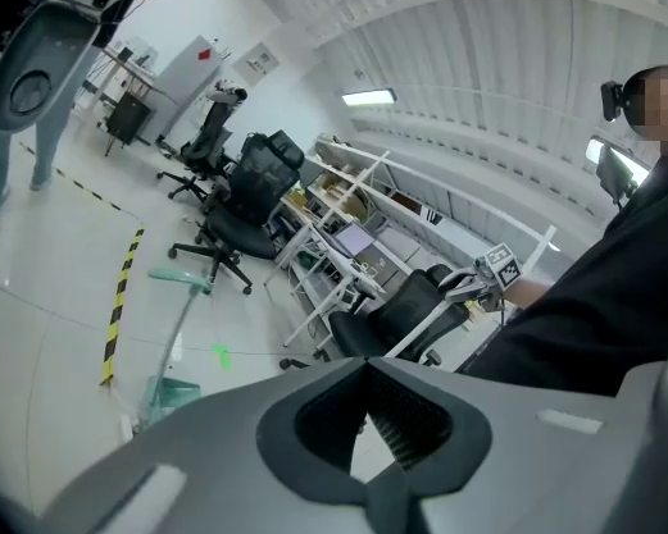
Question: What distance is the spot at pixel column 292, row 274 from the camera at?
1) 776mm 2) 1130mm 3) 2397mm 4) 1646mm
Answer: 3)

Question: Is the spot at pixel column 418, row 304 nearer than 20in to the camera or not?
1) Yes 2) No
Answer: 2)

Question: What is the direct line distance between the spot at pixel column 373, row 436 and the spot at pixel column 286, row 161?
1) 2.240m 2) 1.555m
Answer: 1)

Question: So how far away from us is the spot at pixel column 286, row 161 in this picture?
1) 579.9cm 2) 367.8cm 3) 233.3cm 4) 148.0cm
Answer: 4)

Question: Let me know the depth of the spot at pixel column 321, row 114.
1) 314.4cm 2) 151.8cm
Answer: 1)

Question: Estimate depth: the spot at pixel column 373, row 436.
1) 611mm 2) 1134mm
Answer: 2)

